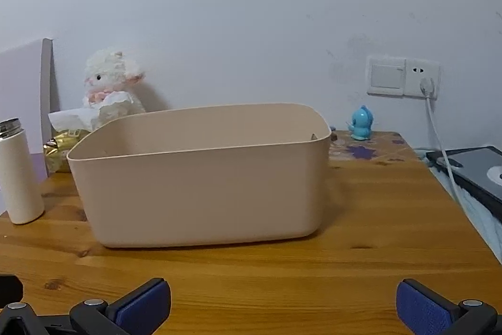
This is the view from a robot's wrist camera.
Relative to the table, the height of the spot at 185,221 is 0.04 m.
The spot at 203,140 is 0.07 m above the table.
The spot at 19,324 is 0.16 m above the table.
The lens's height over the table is 0.22 m.
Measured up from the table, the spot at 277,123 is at 0.09 m.
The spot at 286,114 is 0.10 m above the table.
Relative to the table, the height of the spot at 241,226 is 0.03 m.
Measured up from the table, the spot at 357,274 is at 0.00 m.
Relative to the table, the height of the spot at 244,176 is 0.09 m.
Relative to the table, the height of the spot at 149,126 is 0.10 m.
